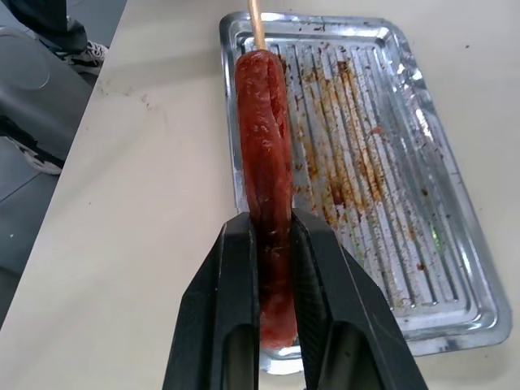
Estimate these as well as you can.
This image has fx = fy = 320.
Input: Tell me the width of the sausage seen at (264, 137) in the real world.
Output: 0.5in
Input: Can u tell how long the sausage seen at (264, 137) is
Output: 3.6in
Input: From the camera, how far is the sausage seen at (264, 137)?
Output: 3.6in
